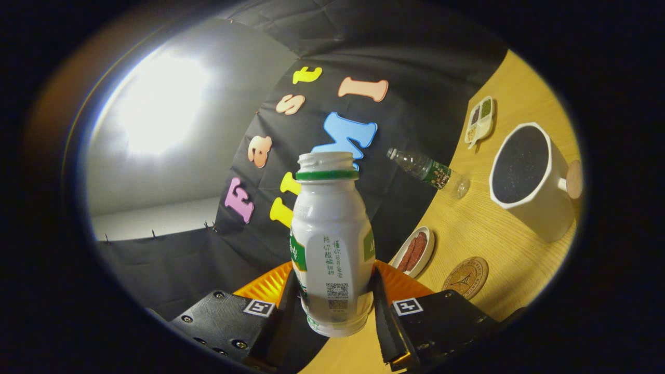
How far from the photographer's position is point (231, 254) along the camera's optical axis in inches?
37.10

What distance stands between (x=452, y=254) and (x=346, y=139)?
0.72m

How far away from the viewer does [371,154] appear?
759 mm

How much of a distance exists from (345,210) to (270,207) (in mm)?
949

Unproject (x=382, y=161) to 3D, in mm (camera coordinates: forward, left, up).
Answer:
(741, -200, 169)

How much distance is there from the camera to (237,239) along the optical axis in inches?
39.76

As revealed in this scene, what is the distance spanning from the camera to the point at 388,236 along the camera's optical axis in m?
0.73

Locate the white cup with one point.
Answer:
(528, 179)

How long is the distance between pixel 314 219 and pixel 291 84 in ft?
4.06

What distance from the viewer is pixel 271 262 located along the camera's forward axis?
90.3 centimetres

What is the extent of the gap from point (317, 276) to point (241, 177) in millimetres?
1187

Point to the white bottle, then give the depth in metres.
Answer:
[332,244], 0.088 metres

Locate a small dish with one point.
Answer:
(414,251)

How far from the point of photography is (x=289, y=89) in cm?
91.7

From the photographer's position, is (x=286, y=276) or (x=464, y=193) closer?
(x=286, y=276)

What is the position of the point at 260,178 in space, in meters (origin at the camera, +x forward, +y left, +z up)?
(0.990, 0.488, 0.107)

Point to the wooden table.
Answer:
(483, 223)

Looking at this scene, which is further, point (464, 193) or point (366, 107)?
point (366, 107)

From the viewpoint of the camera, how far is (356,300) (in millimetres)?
94

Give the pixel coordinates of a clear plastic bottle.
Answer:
(428, 173)

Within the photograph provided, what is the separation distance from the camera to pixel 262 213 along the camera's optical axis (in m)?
0.96

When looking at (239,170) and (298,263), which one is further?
(239,170)

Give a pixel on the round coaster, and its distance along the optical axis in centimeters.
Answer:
(466, 277), 17.2 centimeters
